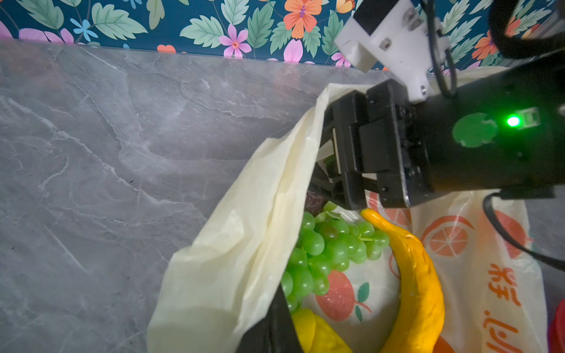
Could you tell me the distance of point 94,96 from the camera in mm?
274

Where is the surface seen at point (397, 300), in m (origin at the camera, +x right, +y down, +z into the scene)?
(0.126, 0.114, 0.197)

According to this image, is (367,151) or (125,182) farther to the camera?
(125,182)

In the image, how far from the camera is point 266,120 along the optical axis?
0.30m

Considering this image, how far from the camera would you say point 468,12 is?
1.362 ft

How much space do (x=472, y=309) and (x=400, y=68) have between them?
0.20 metres

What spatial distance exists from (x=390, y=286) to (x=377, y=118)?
0.582ft

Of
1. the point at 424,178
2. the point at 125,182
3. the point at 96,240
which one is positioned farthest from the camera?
the point at 125,182

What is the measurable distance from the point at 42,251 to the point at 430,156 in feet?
0.99

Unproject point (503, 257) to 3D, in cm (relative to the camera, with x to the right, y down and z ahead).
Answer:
(18.6, 5.9, 15.8)

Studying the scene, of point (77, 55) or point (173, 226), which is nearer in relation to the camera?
point (173, 226)

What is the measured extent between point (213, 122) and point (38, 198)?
196 mm

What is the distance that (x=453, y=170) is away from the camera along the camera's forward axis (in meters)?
0.09

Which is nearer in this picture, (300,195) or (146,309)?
(300,195)

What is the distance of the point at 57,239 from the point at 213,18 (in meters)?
0.38

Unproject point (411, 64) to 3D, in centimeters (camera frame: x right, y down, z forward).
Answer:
(7.7, -5.8, 10.8)

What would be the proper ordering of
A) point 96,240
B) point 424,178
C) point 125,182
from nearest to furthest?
point 424,178 → point 96,240 → point 125,182

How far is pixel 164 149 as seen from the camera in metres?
0.25

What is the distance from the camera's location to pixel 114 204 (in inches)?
8.08

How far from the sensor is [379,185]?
10.4 centimetres

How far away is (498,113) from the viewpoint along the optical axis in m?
0.08

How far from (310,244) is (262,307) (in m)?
0.10

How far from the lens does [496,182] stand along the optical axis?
0.09 meters
